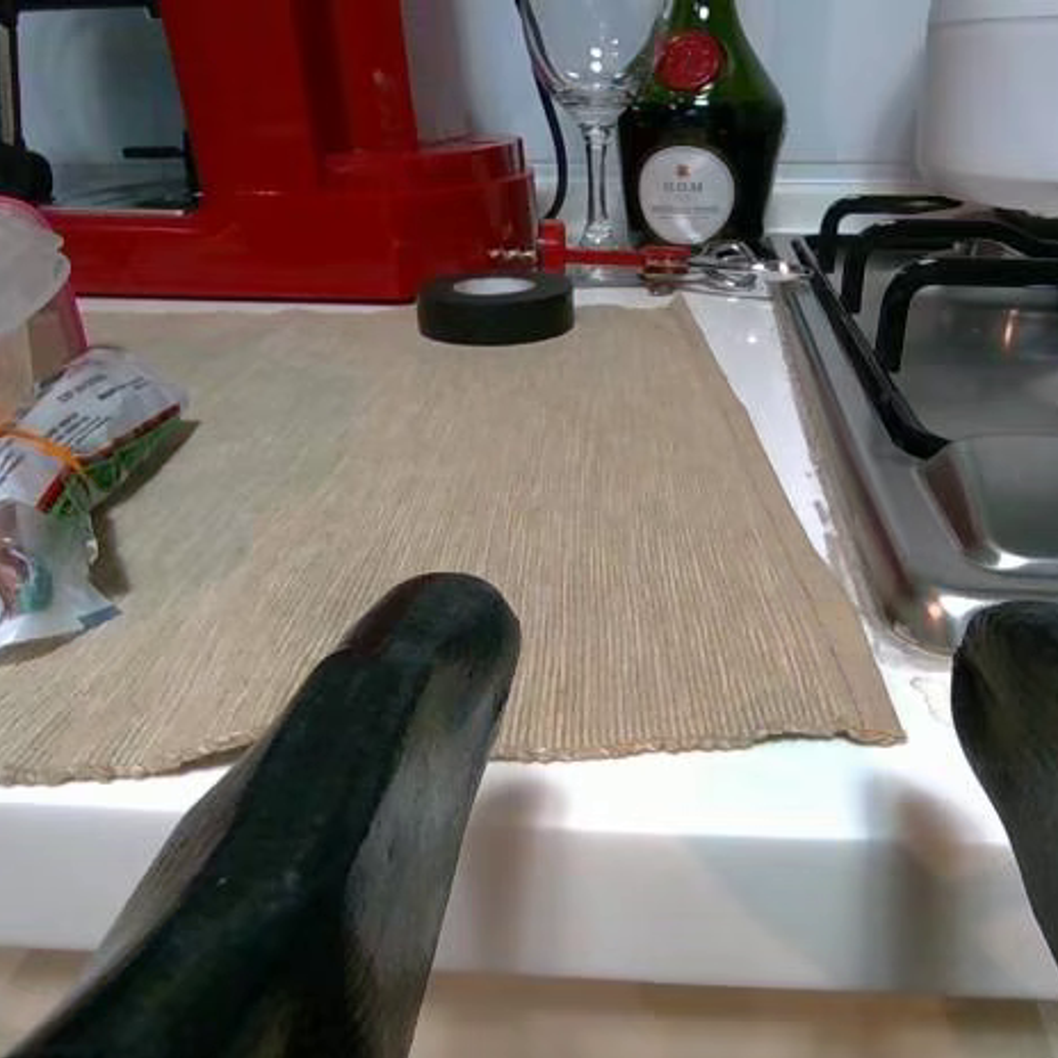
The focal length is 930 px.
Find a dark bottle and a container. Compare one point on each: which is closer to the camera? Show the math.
Dark bottle: at (703, 131), depth ≈ 51.8 cm
Container: at (3, 324), depth ≈ 22.9 cm
Depths: 22.9 < 51.8
Closer to the camera: container
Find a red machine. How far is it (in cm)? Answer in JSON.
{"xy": [322, 204], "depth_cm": 44.8}
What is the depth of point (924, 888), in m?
0.142
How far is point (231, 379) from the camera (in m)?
0.342
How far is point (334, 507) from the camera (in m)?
0.240
